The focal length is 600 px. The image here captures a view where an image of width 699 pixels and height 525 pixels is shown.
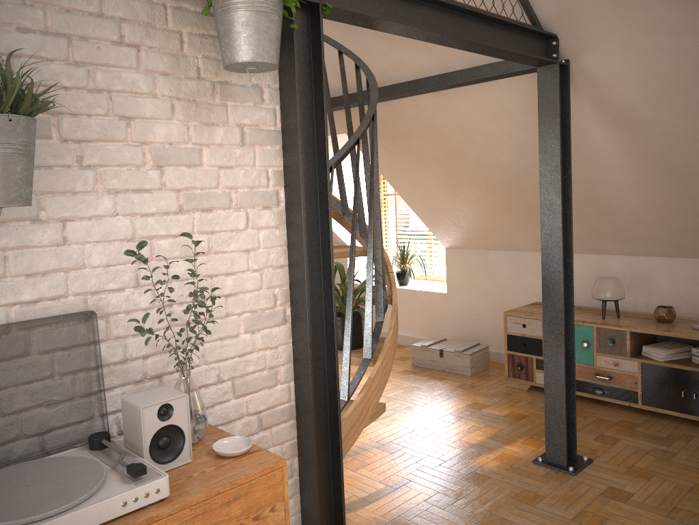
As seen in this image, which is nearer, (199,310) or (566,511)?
(199,310)

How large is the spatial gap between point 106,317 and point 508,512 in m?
2.37

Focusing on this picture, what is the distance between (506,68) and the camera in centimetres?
369

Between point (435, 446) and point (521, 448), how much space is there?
0.55 meters

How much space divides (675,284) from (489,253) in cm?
166

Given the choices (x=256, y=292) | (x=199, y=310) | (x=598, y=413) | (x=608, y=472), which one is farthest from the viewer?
(x=598, y=413)

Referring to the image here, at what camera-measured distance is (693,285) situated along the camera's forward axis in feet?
14.9

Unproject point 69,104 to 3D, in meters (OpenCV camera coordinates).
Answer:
(-0.77, -0.36, 1.66)

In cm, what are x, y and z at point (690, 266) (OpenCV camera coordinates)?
(257, 23, 455)

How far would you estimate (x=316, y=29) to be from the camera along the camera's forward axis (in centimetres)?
218

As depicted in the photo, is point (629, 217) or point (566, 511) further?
point (629, 217)

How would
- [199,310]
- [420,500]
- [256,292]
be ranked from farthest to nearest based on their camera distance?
[420,500], [256,292], [199,310]

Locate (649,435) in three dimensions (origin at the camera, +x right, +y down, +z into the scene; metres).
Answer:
(1.98, 1.31, 3.99)

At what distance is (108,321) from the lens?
1.75 m

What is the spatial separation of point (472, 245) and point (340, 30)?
8.59 feet

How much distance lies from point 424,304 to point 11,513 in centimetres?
538

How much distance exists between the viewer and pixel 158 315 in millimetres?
1853

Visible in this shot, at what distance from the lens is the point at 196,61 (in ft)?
6.33

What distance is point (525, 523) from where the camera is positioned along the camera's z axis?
3.00 m

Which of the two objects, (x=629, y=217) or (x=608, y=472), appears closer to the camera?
(x=608, y=472)

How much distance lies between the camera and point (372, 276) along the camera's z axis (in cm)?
288

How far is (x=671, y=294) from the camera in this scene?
4.66 metres

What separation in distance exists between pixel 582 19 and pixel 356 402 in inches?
90.7
